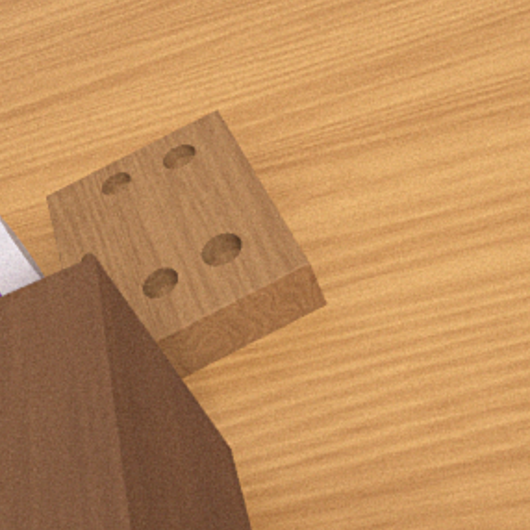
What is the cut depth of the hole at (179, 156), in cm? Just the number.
0.6
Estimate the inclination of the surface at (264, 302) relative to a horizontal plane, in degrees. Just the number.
90
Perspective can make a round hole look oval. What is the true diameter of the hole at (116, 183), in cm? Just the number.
1.2
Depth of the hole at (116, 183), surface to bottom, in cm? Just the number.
0.6
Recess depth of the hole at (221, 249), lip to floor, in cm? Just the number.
0.8
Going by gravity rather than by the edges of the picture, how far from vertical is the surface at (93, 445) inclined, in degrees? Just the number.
90
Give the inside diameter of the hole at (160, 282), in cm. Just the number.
1.2
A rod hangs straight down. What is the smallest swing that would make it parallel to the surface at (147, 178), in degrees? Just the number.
90
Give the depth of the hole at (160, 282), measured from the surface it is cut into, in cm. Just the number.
0.8
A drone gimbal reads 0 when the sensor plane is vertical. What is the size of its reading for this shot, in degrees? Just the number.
46
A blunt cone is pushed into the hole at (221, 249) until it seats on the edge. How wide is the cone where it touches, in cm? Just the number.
1.4
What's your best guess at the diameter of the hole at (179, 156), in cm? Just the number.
1.3
